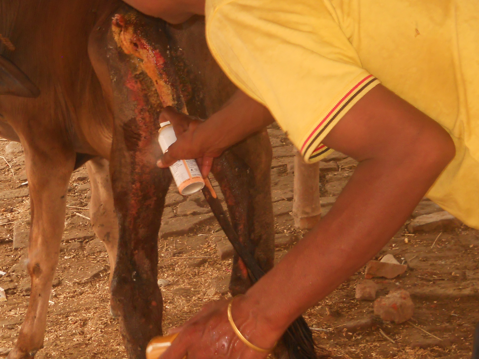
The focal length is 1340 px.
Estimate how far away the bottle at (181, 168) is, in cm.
215.3
